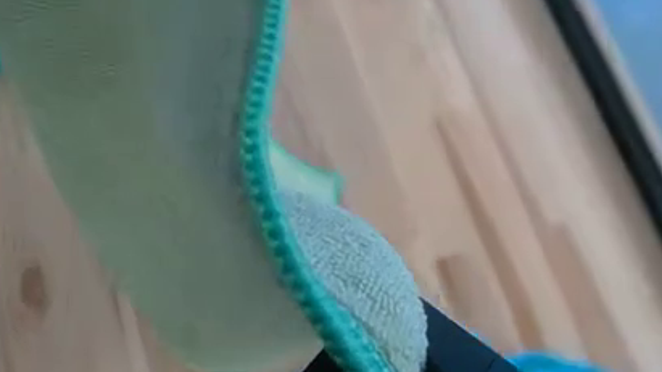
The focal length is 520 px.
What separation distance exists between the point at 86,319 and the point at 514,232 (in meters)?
0.329

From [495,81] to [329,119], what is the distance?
0.147 meters

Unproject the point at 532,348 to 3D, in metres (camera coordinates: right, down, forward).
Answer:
(0.152, 0.122, 0.380)

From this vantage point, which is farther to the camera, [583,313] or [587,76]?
[587,76]

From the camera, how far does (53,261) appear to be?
15.16 inches

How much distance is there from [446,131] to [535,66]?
10.3 cm

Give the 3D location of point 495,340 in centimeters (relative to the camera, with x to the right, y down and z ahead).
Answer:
(12.4, 11.6, 38.2)

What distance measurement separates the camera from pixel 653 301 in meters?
0.396

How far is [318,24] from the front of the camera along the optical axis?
0.459 m

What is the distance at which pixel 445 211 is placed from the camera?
412 millimetres

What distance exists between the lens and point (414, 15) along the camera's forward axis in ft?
1.531

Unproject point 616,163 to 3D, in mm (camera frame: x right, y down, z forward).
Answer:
(239, -19, 432)

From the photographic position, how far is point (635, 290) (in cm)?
39.8

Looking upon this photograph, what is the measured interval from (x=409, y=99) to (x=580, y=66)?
156 millimetres

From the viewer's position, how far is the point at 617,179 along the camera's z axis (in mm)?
428

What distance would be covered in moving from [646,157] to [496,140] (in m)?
0.127

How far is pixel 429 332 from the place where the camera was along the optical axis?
0.082 meters

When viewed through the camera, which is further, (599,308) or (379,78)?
(379,78)

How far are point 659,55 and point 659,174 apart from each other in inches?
49.23

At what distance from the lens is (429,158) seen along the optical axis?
425mm
